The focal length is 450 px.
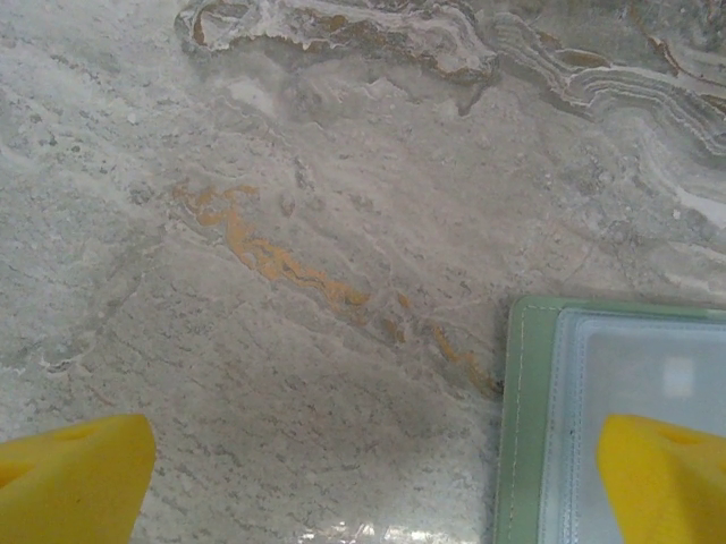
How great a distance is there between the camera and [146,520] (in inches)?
5.28

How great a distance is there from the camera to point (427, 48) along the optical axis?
14.4 cm

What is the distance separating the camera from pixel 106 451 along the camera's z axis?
7.9 centimetres

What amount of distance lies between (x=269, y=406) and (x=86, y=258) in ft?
0.25

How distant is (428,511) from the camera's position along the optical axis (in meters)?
0.13

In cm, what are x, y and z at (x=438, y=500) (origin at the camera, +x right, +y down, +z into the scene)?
(2.1, 6.8, 13.2)

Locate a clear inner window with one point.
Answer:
(567, 432)

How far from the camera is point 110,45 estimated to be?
0.484ft

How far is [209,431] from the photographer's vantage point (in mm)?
136

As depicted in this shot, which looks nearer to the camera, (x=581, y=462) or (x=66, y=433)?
(x=66, y=433)

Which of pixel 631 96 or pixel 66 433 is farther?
pixel 631 96

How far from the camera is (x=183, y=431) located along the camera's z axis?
13.6 centimetres

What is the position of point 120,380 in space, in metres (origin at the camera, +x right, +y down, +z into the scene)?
(-0.078, 0.034, 0.138)

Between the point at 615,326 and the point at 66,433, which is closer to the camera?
the point at 66,433

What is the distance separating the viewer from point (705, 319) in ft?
0.42

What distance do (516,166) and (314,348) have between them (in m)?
0.09

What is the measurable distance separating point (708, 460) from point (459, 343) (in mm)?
72

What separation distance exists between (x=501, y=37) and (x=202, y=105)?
0.10m
